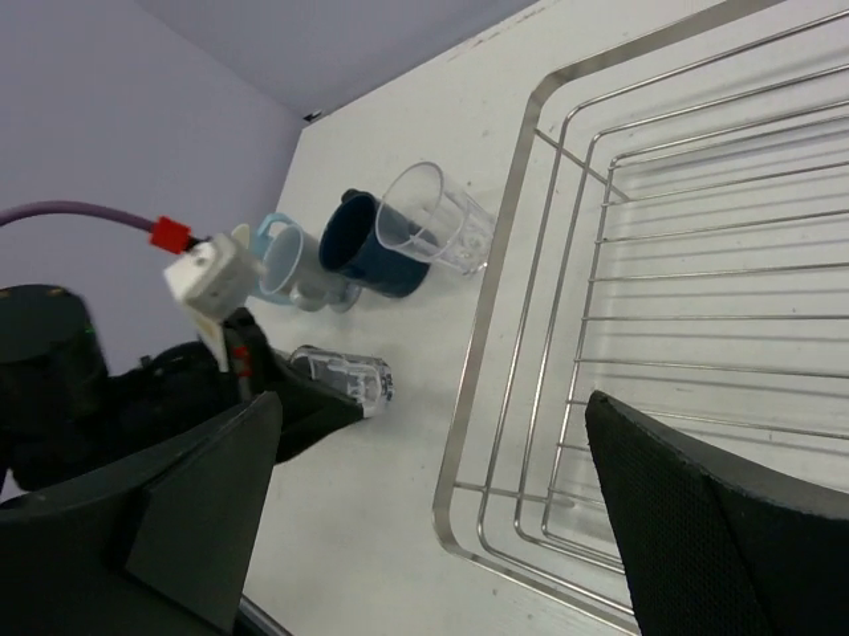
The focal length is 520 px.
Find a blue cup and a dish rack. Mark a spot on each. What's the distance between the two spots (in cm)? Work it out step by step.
Blue cup: pixel (361, 264), depth ~ 49.6 cm
Dish rack: pixel (667, 270), depth ~ 35.8 cm
Difference in the image plane ~ 23.1 cm
Depth difference = 49.6 - 35.8 = 13.8 cm
Straight-line distance = sqrt(difference in the image plane**2 + depth difference**2) = sqrt(23.1**2 + 13.8**2) = 26.9 cm
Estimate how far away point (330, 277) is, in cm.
58.4
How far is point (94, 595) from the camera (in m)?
0.067
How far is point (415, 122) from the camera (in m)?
0.659
